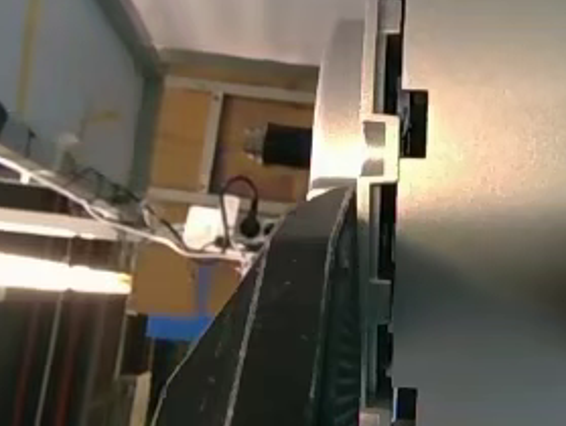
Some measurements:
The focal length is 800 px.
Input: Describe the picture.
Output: A large metallic surface and a dark angled part fill the foreground, with cables, a bright light and brown panels behind them.
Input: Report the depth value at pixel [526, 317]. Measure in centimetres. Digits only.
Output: 8.9
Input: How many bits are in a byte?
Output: Eight bits
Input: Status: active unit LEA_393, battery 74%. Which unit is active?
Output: The active unit is LEA_393.
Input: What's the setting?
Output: Indoors, a workshop-like space
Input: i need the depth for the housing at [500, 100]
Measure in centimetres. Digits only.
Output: 8.9
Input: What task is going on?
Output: Unclear from this view
